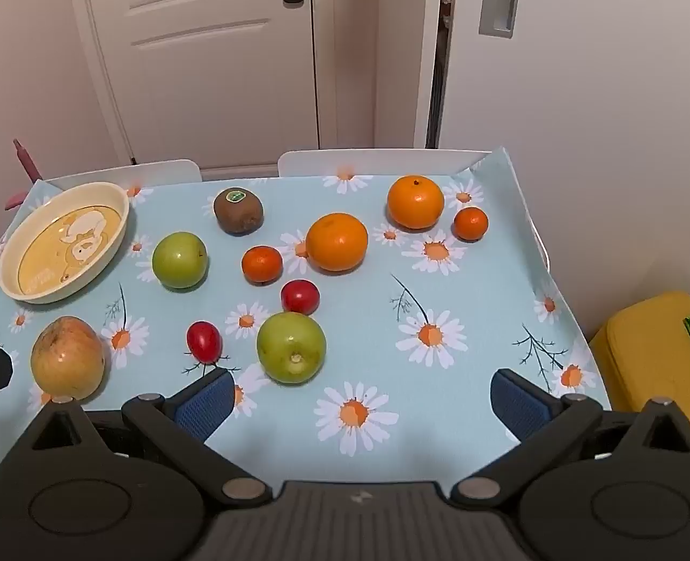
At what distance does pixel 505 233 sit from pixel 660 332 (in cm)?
62.0

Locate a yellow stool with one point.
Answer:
(671, 367)

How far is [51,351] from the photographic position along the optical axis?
25.8cm

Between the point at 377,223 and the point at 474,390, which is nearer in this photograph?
the point at 474,390

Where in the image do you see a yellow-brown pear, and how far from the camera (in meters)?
(67,358), 0.260 meters

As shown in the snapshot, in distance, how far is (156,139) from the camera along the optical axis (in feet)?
4.443

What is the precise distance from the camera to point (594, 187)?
58.5 cm

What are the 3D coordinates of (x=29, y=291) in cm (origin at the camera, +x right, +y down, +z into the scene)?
(-37.9, 1.4, 37.0)

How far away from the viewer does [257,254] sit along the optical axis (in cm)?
36.5

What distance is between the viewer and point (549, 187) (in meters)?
0.590

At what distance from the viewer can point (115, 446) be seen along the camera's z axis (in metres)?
0.079

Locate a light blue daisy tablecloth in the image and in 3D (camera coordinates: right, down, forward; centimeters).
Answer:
[407,281], at (6.0, 0.0, 38.0)

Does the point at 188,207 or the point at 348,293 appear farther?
the point at 188,207

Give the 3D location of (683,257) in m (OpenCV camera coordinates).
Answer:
(0.837, -0.054, 0.727)

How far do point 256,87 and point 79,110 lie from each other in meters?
0.649

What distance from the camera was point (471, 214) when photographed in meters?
0.399

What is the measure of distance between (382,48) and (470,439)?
3.099 feet

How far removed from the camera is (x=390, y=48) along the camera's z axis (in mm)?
744

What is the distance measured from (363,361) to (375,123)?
118.5cm

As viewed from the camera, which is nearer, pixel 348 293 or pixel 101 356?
pixel 101 356
